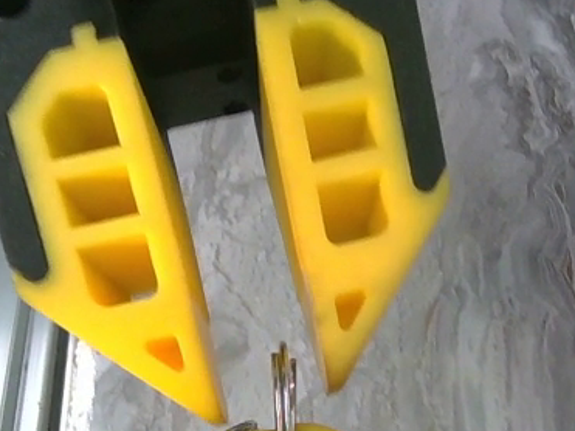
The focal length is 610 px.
[request] Which is the more distant of pixel (78, 39) and pixel (234, 332)?
A: pixel (234, 332)
B: pixel (78, 39)
[reply] A
[request] Calculate the distance from pixel (24, 76) to pixel (543, 174).
A: 12.9 inches
B: 23.7 inches
C: 43.6 inches
D: 7.0 inches
[reply] A
[request] Depth to pixel (24, 76), please.
A: 9.9 inches
B: 3.7 inches
C: 16.1 inches
D: 6.0 inches
[reply] B
[request] What's the camera's distance to pixel (543, 174)?
A: 6.8 inches
B: 14.1 inches
C: 9.8 inches
[reply] B
[request] What distance is there between pixel (78, 39) and pixel (234, 332)?
A: 35.7 inches
B: 8.8 inches
C: 17.7 inches
D: 72.2 inches
[reply] B
